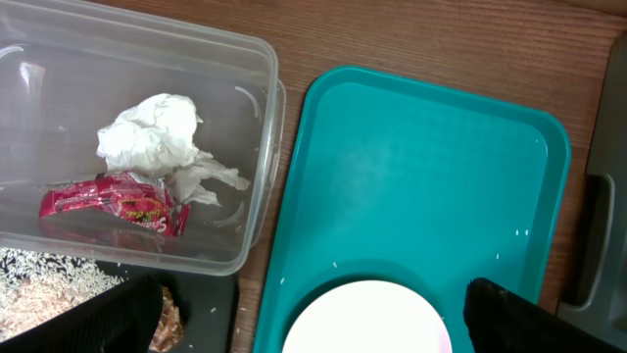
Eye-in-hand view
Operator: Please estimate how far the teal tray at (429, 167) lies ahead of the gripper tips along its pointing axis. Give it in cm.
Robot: 25.6 cm
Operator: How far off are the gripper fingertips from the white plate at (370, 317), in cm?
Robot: 29.2 cm
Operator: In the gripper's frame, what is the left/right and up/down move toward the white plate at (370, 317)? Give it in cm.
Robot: 6.4 cm right / 22.3 cm down
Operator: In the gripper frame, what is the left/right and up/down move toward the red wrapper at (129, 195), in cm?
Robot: 16.6 cm left / 6.8 cm down
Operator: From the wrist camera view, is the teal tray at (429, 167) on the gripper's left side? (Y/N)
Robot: N
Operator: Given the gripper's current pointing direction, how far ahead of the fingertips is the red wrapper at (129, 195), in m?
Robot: 0.178 m
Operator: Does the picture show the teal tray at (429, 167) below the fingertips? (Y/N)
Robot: N
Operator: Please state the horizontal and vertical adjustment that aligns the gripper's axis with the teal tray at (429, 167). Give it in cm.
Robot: 13.0 cm right / 7.5 cm down
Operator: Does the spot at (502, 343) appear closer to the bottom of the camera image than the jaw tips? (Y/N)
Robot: Y
